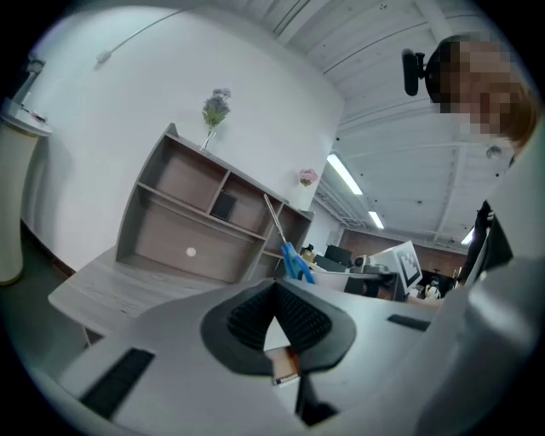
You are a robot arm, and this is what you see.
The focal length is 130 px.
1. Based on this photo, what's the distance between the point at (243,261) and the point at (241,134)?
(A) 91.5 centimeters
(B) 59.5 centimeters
(B) 59.5 centimeters
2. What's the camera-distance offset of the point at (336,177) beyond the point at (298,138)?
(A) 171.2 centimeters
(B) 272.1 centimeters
(A) 171.2 centimeters
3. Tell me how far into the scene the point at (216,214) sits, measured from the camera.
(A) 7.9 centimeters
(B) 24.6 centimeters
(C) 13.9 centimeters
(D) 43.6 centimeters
(D) 43.6 centimeters
